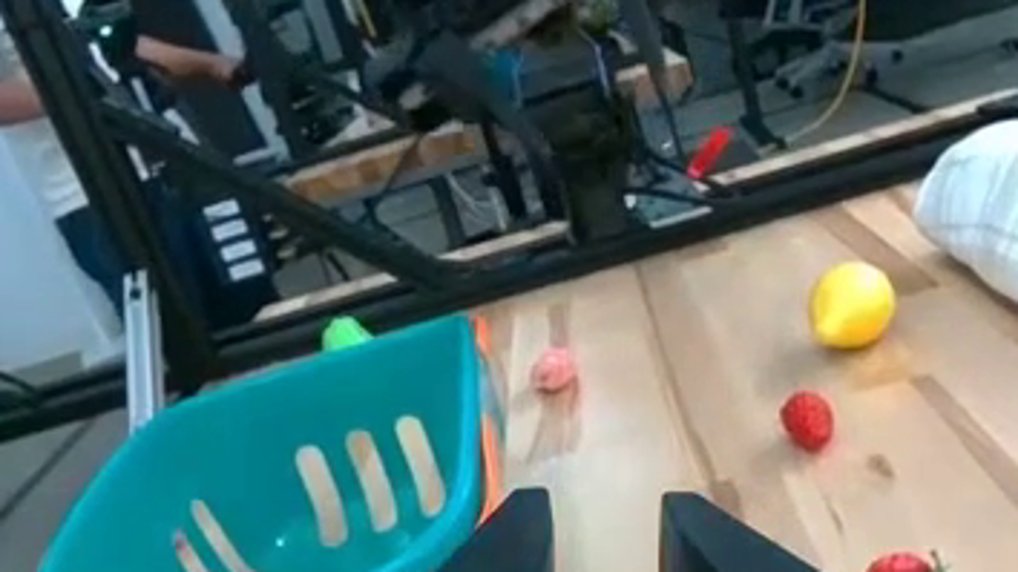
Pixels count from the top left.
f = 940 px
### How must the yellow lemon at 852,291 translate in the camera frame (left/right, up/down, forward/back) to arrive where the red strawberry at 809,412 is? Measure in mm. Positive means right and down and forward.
[-42, 61, -64]

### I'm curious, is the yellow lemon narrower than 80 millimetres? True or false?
True

